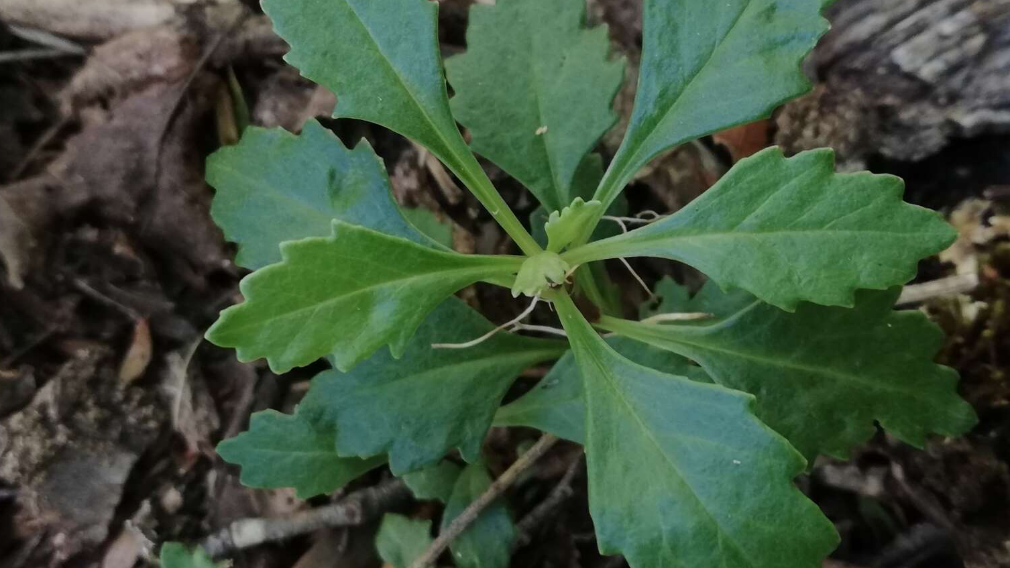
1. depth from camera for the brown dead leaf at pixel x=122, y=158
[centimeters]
23.0cm
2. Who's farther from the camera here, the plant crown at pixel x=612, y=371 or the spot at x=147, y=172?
the spot at x=147, y=172
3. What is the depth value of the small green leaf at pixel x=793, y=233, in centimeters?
16.0cm
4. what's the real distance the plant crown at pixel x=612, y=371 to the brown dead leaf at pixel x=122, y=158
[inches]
4.2in
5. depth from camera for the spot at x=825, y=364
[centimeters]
18.1cm
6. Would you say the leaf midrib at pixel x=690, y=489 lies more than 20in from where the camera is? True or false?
false
